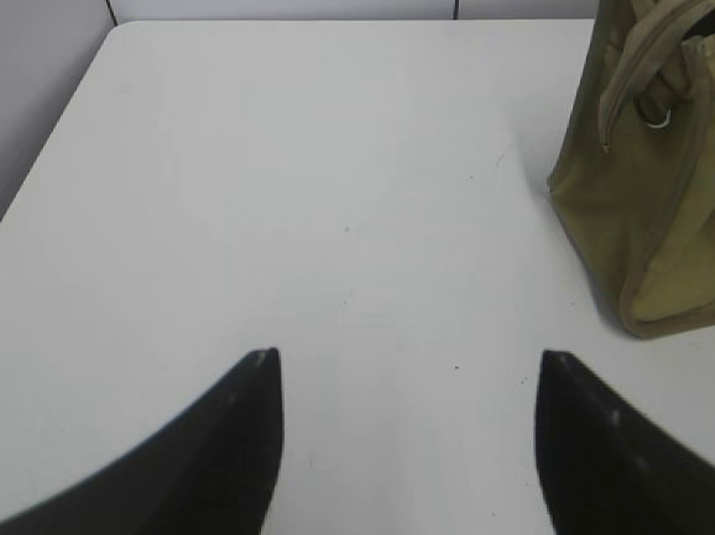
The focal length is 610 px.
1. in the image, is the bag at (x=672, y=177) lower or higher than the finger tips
higher
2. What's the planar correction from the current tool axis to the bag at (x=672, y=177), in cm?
15.3 centimeters right; 2.4 centimeters down
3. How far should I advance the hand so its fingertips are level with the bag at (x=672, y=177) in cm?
23.5 centimeters
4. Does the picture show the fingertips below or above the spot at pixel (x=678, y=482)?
above
